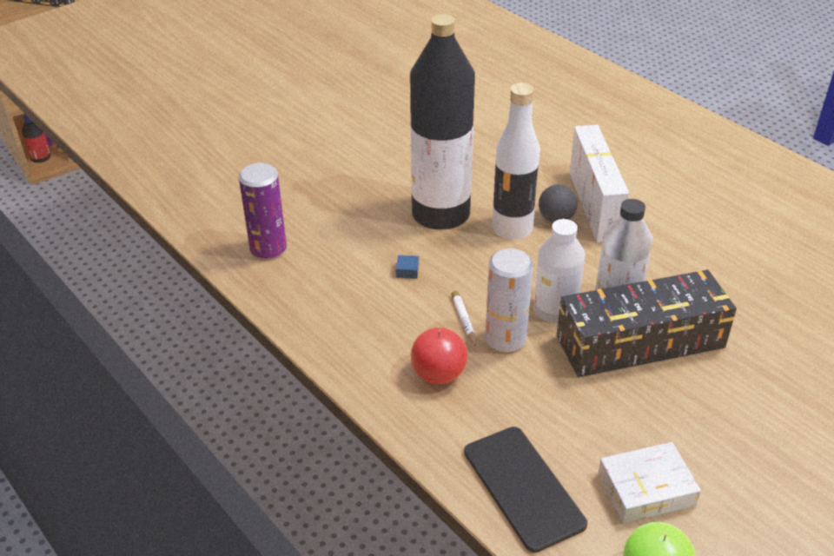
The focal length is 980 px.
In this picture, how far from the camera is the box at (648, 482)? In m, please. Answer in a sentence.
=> The image puts the box at (648, 482) at a depth of 1.06 metres.
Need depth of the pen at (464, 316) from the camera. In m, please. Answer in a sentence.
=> The pen at (464, 316) is at a depth of 1.29 metres.
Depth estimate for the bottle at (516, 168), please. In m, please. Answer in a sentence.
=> Along the camera's viewing axis, the bottle at (516, 168) is 1.34 metres out.
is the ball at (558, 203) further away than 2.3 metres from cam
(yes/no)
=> no
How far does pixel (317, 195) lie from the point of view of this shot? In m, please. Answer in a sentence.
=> From the viewpoint of this photo, pixel (317, 195) is 1.50 metres away.
